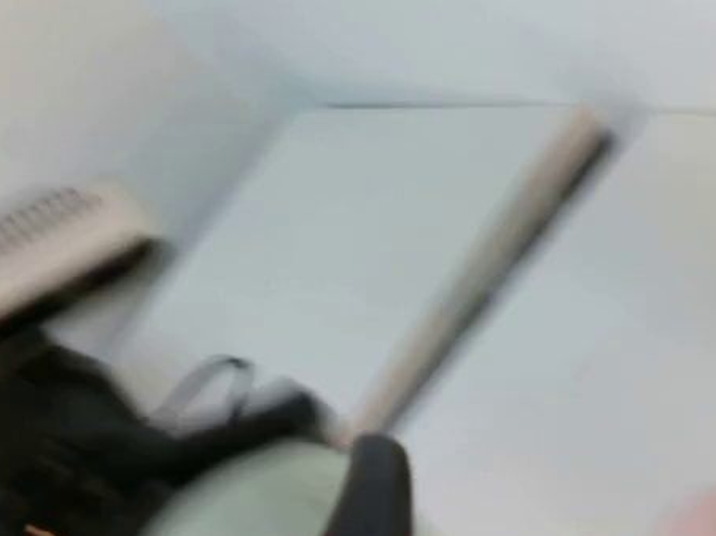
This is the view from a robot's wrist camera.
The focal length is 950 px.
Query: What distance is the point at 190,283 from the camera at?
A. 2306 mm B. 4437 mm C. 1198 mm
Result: C
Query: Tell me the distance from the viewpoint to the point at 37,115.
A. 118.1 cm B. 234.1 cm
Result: A
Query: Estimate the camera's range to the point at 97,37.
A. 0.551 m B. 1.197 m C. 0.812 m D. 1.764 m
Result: B
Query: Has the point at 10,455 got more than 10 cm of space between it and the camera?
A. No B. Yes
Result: B
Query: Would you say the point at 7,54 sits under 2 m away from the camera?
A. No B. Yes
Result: B
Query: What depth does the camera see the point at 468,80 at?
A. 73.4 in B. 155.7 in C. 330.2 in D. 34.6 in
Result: D
